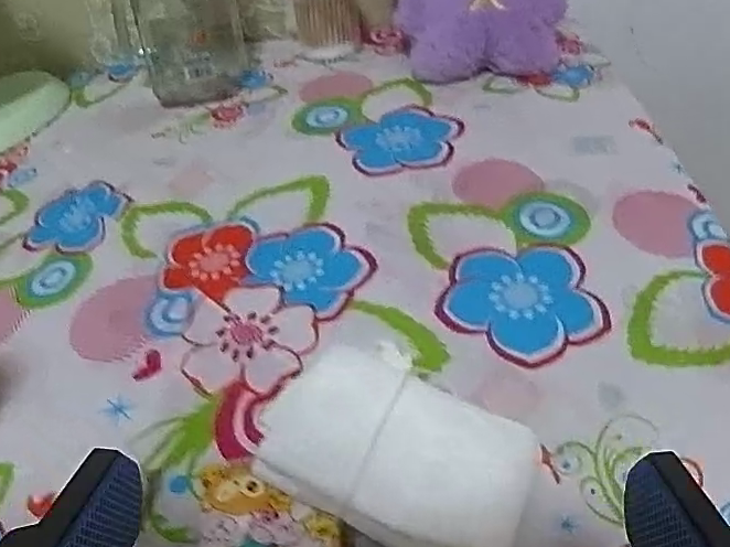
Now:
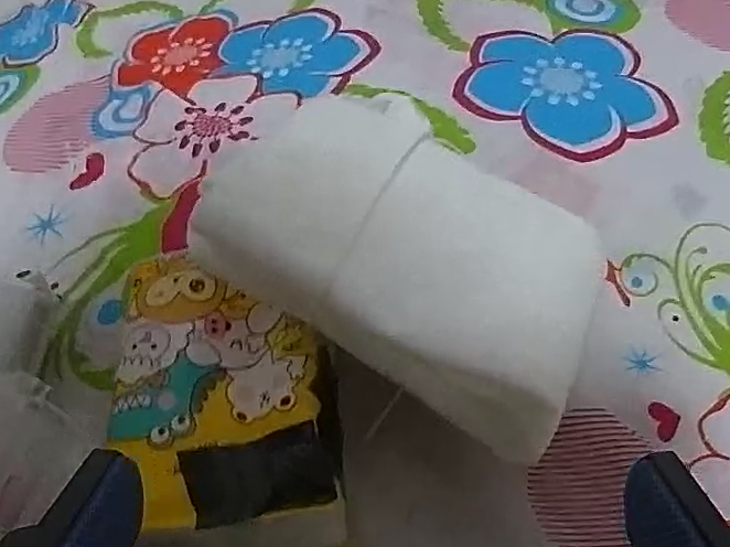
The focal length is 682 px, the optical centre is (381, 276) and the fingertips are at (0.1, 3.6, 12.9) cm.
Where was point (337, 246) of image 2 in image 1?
[354, 466]
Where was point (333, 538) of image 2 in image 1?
out of view
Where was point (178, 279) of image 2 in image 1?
[237, 482]
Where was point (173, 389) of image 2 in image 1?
out of view
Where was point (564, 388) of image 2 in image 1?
out of view
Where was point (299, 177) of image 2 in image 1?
[325, 416]
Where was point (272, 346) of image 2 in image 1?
[310, 530]
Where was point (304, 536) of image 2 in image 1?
out of view
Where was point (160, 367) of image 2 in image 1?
[233, 546]
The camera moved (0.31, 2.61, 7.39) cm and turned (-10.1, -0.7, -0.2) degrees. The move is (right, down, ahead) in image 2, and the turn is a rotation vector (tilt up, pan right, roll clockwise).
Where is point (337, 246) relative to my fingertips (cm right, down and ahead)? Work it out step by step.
In image 1: (354, 466)
Lens distortion: small
Without the rotation = (354, 466) rotated by (10.1, 0.7, 0.2) degrees = (363, 341)
Shift in y = 341 − 246 = 95 px
Pixels from centre = 341 − 276 = 65 px
Depth = (focal length × move down − pixels from centre × move ahead) / shift = (682 × 2.61 − 65 × 7.39) / 95 = (1780.02 − 480.35) / 95 = 1299.67 / 95 = 13.7 cm
Right of the camera = (x − centre x) × depth / focal length = (337 − 381) × 13.7 / 682 = -0.9 cm
Down from the camera = (y − centre y) × depth / focal length = (246 − 276) × 13.7 / 682 = -0.6 cm
Offset = (right, down, depth) − fingertips = (-0.9, -0.6, 13.7) − (0.1, 3.6, 12.9) = (-1.0, -4.2, 0.8) cm
Between the fingers? no
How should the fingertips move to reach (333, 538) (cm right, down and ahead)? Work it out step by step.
In image 1: out of view, so can't triangulate
Estimated depth ≈ 13.1 cm
Right of the camera ≈ -1.0 cm
Down from the camera ≈ 5.3 cm
Offset = (right, down, depth) − fingertips = (-1.0, 5.3, 13.1) − (0.1, 3.6, 12.9) = (-1.1, 1.7, 0.2) cm
Between the fingers? maybe
